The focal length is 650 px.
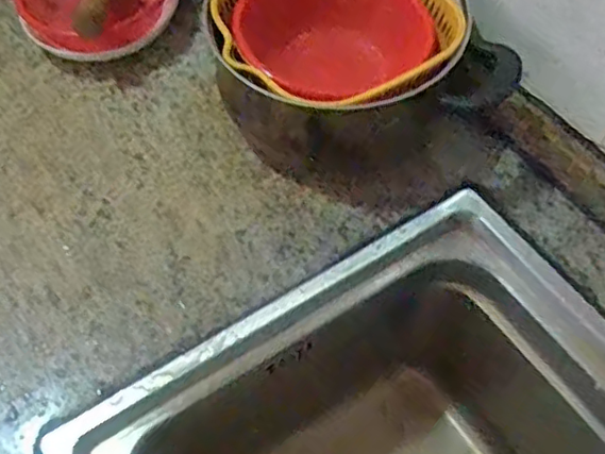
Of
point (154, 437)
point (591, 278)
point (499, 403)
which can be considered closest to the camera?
point (154, 437)

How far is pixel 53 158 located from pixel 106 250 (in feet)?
0.441

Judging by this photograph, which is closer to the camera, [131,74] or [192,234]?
[192,234]

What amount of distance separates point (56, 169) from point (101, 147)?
52 mm

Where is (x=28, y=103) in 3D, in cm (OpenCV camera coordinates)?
(-30.6, -13.7, 71.3)

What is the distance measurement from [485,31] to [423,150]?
122 millimetres

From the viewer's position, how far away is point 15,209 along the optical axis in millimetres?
632

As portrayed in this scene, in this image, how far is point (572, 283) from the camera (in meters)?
0.585

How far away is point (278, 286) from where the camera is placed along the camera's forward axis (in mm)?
579

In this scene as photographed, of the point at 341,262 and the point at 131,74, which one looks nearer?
the point at 341,262

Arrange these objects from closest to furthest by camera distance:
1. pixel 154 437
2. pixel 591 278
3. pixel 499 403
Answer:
1. pixel 154 437
2. pixel 591 278
3. pixel 499 403

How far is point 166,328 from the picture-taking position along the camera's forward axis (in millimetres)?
562

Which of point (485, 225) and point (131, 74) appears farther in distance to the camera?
point (131, 74)

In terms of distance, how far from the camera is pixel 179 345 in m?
0.552

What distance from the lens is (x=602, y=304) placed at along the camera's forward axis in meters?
0.572

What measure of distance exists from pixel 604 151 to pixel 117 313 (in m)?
0.453

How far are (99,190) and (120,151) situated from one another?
0.169ft

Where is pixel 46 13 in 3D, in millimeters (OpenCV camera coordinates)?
(-293, -244, 741)

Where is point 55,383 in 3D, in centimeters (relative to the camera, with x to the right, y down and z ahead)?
(-21.2, 13.4, 53.5)

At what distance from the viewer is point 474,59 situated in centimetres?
61.0

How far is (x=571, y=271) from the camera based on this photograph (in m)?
0.590

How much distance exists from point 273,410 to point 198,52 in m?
0.406

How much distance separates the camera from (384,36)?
64.1 cm
